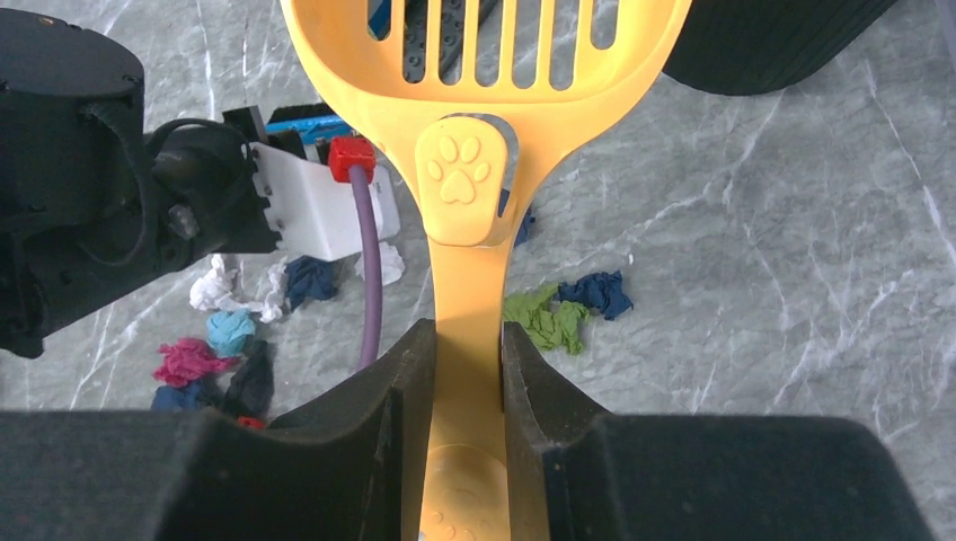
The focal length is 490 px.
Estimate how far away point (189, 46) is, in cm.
49.1
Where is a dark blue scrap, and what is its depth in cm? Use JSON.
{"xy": [310, 273], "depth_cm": 41.2}
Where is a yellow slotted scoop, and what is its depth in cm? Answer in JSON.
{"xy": [446, 151], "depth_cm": 10.7}
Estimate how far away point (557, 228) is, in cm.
40.1
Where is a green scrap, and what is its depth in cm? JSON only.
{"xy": [549, 326], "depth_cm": 37.0}
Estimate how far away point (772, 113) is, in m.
0.390
